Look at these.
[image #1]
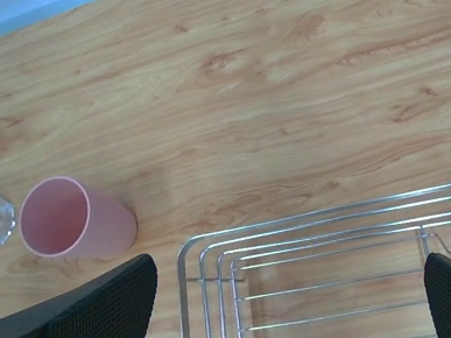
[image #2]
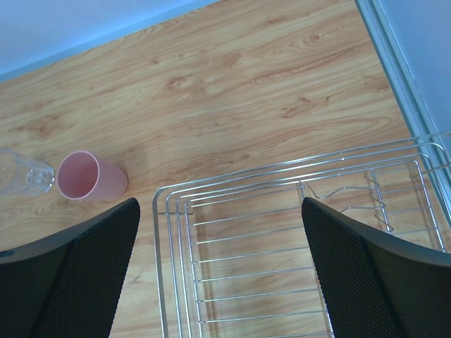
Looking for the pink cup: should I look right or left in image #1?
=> left
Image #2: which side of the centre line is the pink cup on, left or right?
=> left
